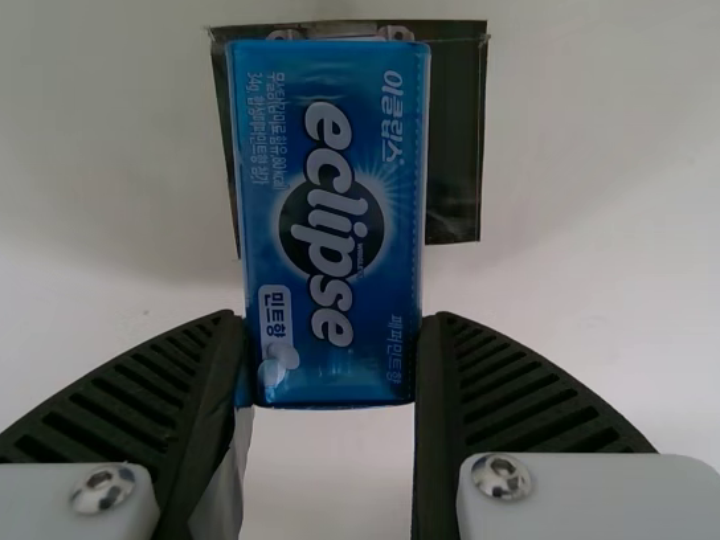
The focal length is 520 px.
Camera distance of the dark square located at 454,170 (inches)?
5.6 in or so.
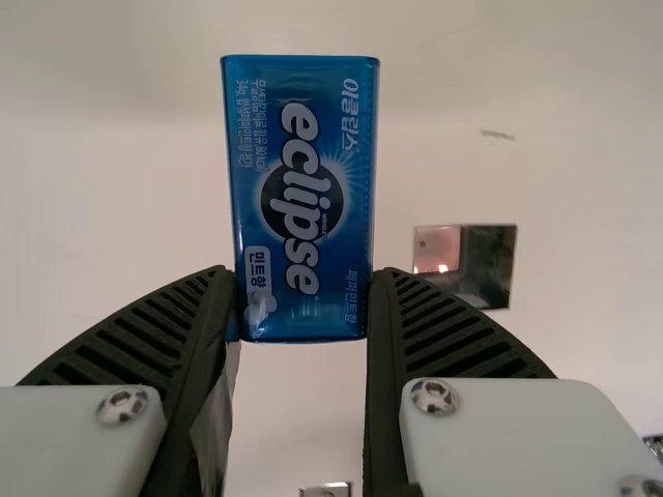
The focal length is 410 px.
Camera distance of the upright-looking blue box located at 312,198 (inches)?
4.2 in or so.
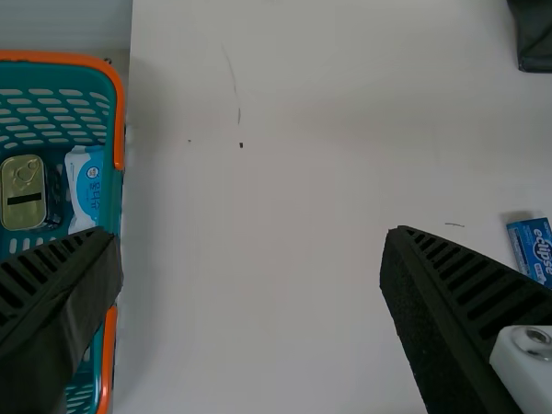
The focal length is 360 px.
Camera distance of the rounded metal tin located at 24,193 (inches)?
18.4 in or so.
